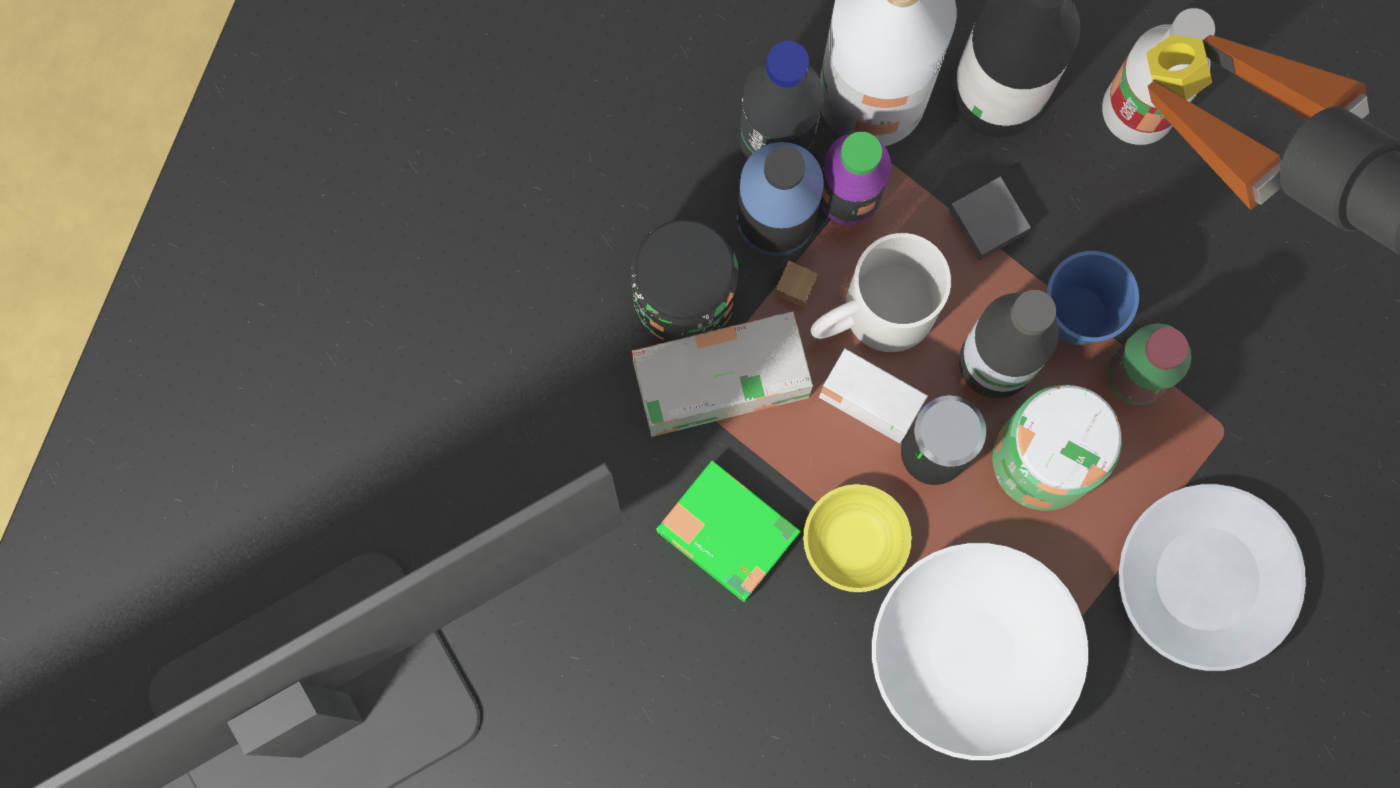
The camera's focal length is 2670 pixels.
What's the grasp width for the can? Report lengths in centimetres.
5 cm
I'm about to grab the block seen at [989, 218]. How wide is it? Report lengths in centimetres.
5 cm
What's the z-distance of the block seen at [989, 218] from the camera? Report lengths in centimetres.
211 cm
